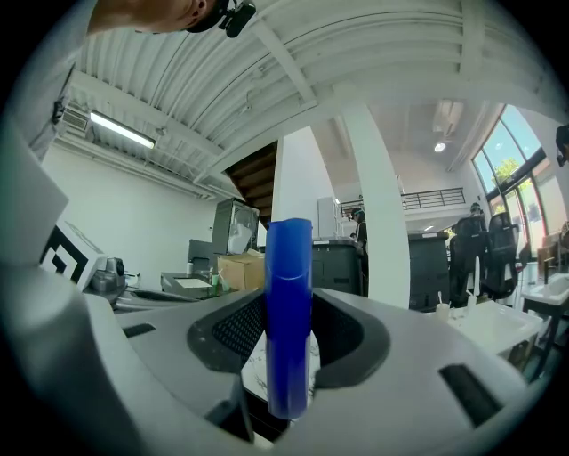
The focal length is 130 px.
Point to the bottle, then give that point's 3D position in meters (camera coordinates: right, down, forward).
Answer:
[289, 268], at (0.000, 0.028, 0.080)

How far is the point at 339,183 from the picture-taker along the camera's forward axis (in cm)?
600.7

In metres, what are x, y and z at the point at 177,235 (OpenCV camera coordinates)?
(-2.640, 0.288, 2.647)

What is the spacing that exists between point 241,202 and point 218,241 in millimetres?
708

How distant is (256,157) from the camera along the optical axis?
213.5 cm

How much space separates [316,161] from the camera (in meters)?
2.691

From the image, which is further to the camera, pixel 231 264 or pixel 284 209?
pixel 284 209

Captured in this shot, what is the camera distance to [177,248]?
260.6 cm

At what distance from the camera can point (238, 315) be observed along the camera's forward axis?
0.067 meters

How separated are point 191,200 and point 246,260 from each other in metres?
2.974

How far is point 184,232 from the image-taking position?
110.67 inches

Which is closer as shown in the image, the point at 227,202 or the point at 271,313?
the point at 271,313

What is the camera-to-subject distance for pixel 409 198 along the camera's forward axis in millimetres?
4525

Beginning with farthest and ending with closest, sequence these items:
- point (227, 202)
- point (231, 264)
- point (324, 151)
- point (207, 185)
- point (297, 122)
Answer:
point (324, 151), point (207, 185), point (227, 202), point (297, 122), point (231, 264)

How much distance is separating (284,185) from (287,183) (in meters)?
0.074

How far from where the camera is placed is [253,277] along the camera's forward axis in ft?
3.725

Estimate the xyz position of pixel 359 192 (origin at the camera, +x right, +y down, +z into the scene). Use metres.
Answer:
(3.361, -1.450, 5.851)

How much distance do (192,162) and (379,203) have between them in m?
3.286
